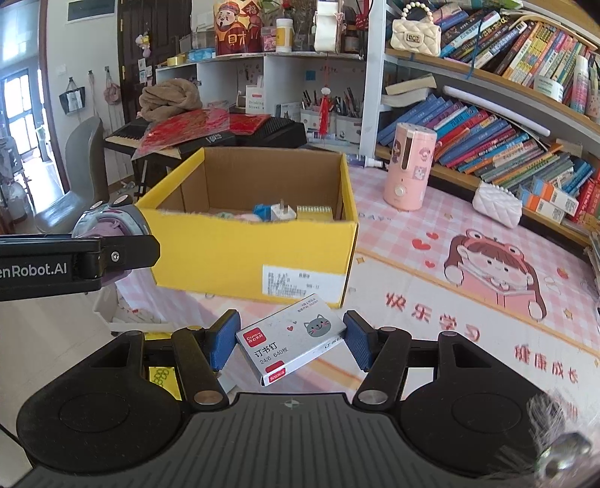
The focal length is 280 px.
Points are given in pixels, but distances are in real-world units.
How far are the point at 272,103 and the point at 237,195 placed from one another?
0.624 meters

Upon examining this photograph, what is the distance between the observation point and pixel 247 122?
815mm

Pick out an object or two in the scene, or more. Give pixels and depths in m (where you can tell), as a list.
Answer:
- pink checked tablecloth (469, 300): 0.328 m
- white quilted purse (497, 203): 0.485 m
- white staple box (293, 344): 0.123 m
- yellow cardboard box (248, 255): 0.286 m
- white plug (282, 214)
- keyboard (210, 139): 0.703 m

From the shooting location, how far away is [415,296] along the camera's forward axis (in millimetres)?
337

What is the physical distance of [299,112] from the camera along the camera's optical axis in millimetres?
994

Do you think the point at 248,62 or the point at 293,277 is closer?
the point at 293,277

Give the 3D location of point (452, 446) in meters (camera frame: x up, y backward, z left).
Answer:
(-0.037, -0.037, -0.031)

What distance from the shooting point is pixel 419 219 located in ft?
1.630

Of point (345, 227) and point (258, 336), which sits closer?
point (258, 336)

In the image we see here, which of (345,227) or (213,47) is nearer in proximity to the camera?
(345,227)

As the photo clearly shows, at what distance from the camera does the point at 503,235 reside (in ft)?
1.543

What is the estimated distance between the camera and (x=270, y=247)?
27.6 centimetres

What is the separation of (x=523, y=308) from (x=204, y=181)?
1.857 feet

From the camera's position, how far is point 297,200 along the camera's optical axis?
0.471 metres

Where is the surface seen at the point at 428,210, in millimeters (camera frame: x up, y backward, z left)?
(81, -530, -289)

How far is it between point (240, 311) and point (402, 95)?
0.656 m

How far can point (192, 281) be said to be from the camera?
32.3 cm

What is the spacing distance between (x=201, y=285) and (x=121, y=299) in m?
1.140
